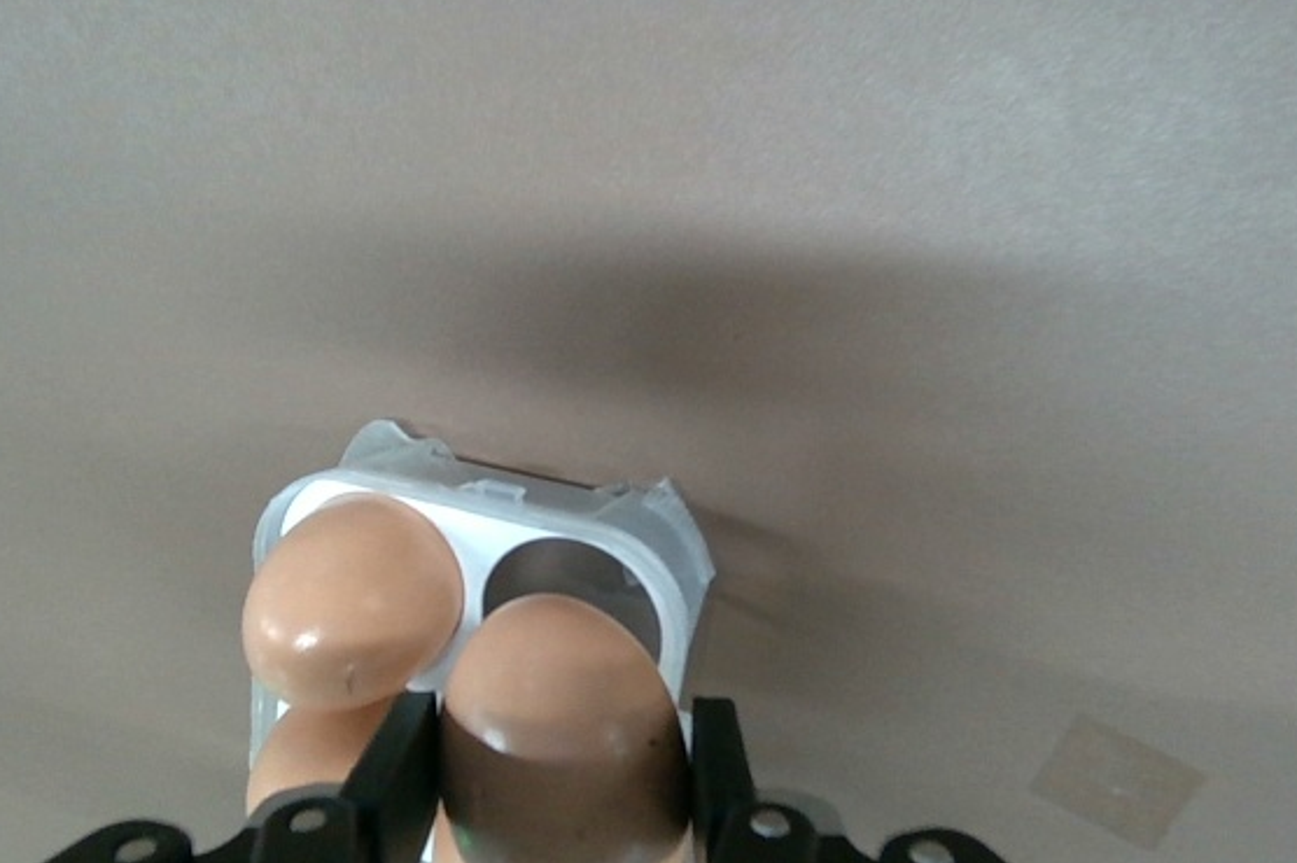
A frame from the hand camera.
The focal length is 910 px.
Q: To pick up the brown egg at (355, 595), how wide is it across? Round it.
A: About 4 cm across.
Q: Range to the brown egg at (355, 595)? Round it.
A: Roughly 18 cm.
